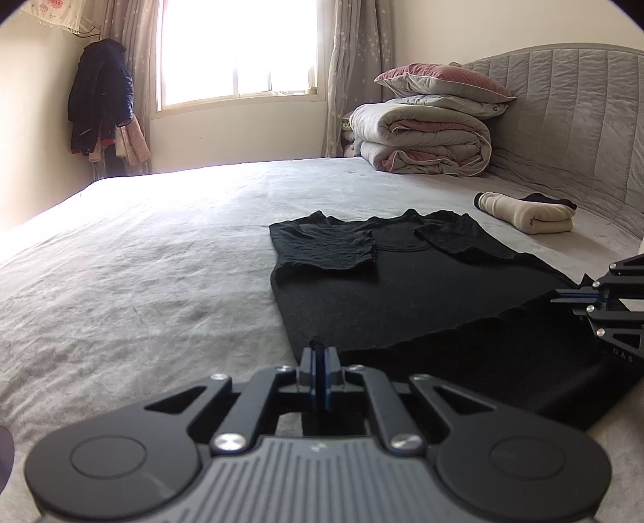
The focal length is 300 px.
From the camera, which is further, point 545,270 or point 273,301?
point 545,270

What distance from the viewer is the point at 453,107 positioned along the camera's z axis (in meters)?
0.933

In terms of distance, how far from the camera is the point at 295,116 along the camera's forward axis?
2.222 metres

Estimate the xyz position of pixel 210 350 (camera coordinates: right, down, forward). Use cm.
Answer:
(-8.3, 5.2, 21.9)

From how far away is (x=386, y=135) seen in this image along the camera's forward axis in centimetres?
96.8

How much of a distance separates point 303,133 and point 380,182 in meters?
1.760

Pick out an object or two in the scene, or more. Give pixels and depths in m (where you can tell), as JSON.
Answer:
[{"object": "padded headboard", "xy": [571, 120]}, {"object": "rolled cream garment", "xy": [527, 211], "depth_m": 0.458}, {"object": "black T-shirt", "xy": [407, 290], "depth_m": 0.293}]

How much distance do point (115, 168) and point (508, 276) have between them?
2618 millimetres

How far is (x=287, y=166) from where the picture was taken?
3.860ft

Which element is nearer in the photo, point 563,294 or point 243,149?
point 563,294

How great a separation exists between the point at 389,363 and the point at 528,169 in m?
1.128

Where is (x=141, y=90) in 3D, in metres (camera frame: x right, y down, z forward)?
(-1.426, -1.566, 1.762)

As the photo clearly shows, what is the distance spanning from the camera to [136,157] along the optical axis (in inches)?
76.51

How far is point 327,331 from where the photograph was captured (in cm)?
23.7

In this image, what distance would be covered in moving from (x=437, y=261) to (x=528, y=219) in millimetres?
285

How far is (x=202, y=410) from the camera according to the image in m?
0.071

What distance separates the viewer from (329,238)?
0.415 metres

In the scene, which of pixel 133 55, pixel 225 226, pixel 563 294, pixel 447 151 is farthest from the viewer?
pixel 133 55
